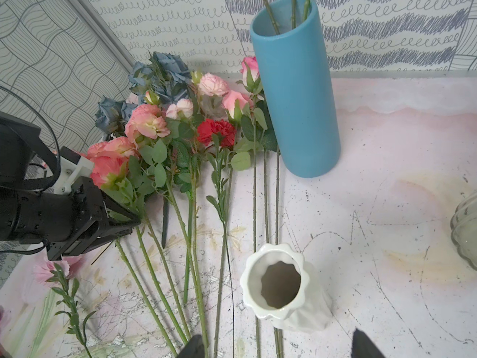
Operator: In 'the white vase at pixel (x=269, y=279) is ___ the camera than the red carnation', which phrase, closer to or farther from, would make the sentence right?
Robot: closer to
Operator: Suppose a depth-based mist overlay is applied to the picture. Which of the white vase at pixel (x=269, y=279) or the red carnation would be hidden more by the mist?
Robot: the red carnation
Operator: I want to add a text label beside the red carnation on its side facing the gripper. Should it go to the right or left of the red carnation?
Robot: right
